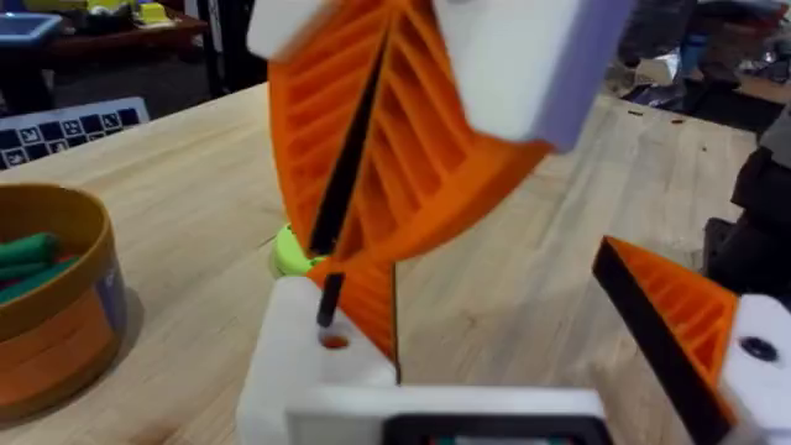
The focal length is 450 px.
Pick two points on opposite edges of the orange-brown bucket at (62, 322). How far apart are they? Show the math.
Actual size ~ 14.4 cm
Edge pixels: (62, 188), (62, 399)
Size in pixels = 399 - 188 = 211 px
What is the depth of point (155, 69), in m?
3.262
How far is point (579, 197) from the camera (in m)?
0.567
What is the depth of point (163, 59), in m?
3.452
